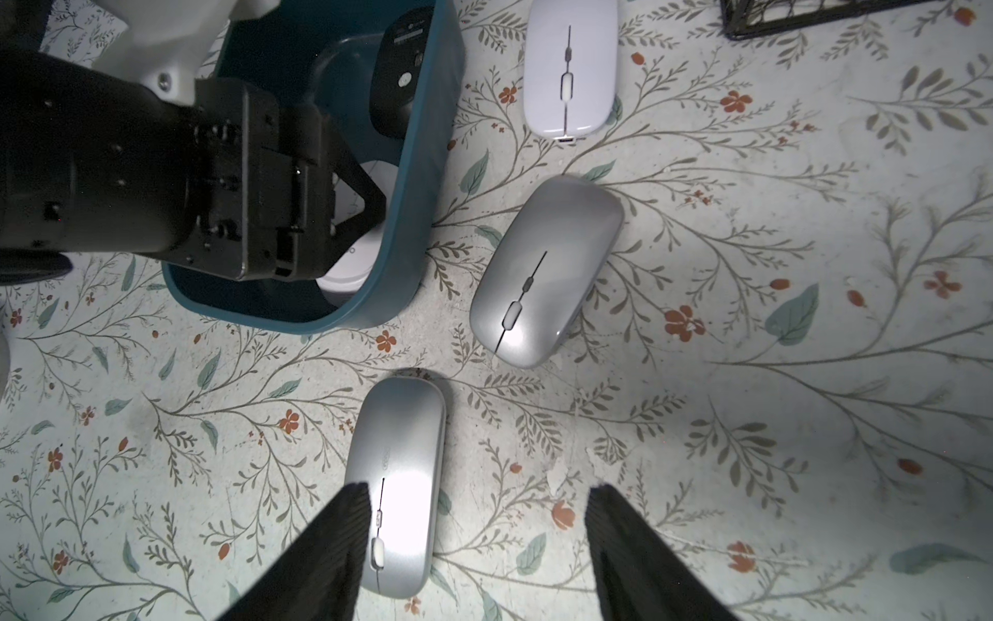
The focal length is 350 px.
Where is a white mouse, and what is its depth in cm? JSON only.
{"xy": [570, 48], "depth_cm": 21.3}
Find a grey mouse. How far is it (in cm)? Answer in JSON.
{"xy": [553, 251], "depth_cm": 19.1}
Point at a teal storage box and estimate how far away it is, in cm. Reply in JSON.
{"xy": [301, 53], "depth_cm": 28.8}
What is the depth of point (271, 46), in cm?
26.5
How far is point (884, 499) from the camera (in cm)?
15.5
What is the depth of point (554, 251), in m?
0.191
